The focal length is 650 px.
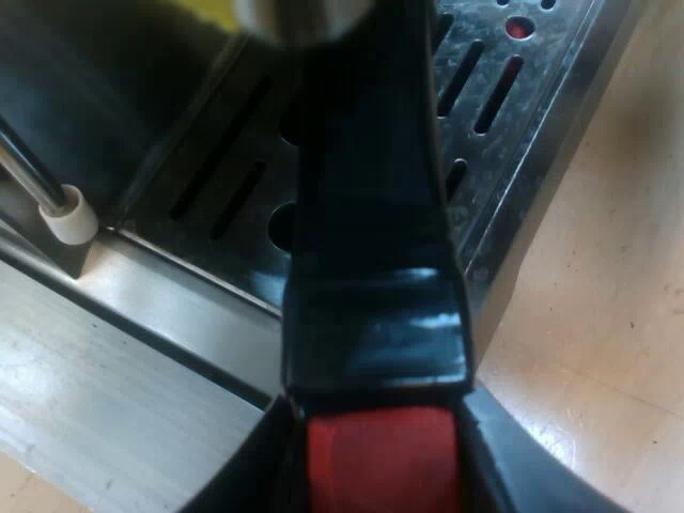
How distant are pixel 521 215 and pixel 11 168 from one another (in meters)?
0.158

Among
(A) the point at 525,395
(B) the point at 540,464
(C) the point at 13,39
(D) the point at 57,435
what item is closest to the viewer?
(B) the point at 540,464

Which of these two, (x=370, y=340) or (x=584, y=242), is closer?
(x=370, y=340)

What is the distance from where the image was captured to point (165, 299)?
0.721 ft

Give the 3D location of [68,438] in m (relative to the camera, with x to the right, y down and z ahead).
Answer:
(-0.089, 0.053, 0.207)

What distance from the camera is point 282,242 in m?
0.223

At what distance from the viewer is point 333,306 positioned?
90 millimetres

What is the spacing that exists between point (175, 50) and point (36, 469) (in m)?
0.142

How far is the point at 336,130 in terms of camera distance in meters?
0.101

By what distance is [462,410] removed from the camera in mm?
98

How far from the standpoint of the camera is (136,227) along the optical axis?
0.224 m

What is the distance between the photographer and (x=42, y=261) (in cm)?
22.6

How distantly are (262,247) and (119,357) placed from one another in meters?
0.059

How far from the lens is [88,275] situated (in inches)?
8.82

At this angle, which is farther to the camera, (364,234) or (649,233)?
(649,233)

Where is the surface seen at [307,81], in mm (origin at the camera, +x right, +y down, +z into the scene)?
(-7, -31, 105)

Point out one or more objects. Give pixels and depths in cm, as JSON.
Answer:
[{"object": "pale wooden table", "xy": [609, 321], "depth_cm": 26.8}, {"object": "dark handle", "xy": [370, 214], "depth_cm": 9.6}, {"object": "white-tipped steam wand", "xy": [66, 212], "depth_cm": 18.4}, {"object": "blurred metal holder", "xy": [310, 16], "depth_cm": 11.0}, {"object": "espresso machine", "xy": [96, 86], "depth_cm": 18.8}]

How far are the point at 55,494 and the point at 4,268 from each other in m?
0.090
